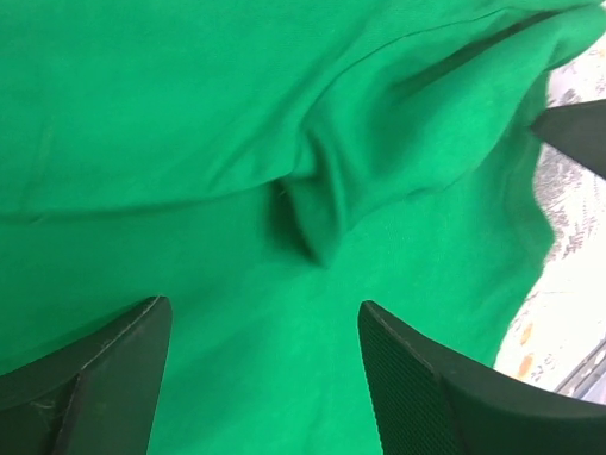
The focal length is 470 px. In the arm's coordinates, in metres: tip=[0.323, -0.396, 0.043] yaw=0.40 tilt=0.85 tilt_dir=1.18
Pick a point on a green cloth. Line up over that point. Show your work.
Green cloth: pixel (272, 147)
Going straight down, the gripper lands at: (222, 289)
Gap right in the image: about 0.016 m
Gap up in the image: about 0.049 m
Image right, in the arm's axes = (cos(yaw), sin(yaw)) = (cos(0.40), sin(0.40)) = (0.921, 0.389)
Image up, in the arm's axes = (-sin(yaw), cos(yaw)) = (-0.389, 0.921)
Move = gap right * image right + gap up * image up = 0.016 * (0.921, 0.389) + 0.049 * (-0.389, 0.921) = (-0.004, 0.051) m
Goal = tip + move = (0.323, -0.396) + (-0.004, 0.051) = (0.319, -0.345) m
Distance to move = sqrt((-0.004)^2 + 0.051^2) = 0.051 m
Already lined up (within 0.02 m)? 0.051 >= 0.02, so no
